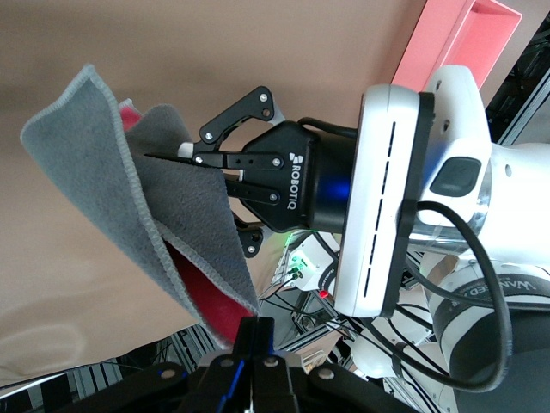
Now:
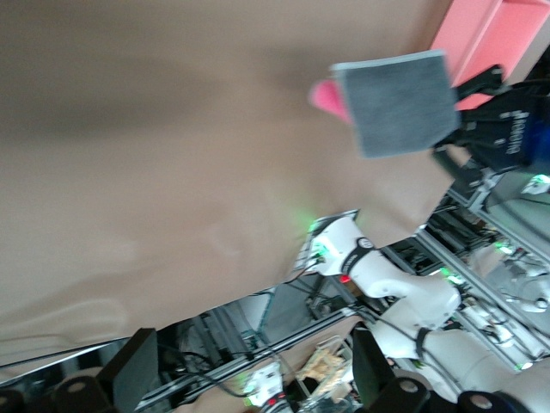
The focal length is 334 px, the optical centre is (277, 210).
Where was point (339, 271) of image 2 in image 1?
[317, 286]
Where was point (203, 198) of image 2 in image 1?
hidden
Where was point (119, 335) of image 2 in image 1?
[76, 363]
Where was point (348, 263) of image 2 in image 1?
[325, 278]
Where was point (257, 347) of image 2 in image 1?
hidden
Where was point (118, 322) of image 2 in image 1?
[74, 349]
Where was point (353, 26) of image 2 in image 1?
[320, 32]
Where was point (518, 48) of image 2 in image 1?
[489, 57]
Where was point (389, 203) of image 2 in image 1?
hidden
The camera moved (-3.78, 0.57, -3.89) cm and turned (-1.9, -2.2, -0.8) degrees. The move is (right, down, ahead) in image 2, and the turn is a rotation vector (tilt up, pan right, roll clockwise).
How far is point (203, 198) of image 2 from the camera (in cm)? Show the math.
Match in image 1: hidden, so can't triangulate
Depth by eye ≈ 67.9 cm
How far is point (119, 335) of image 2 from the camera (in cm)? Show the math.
Match in image 1: (76, 363)
Lens distortion: small
Corrected for the turn = (76, 363) rotated by (1.9, 2.2, 0.8) degrees = (94, 344)
Disparity in x = 94 − 119 = -25 px
Pixels from centre = 94 − 277 = -183 px
Depth = (focal length × move right − pixels from centre × move ahead) / disparity = (334 × (-3.78) − (-183) × (-3.89)) / (-25) = (-1262.52 − 711.87) / (-25) = -1974.39 / (-25) = 79.0 cm
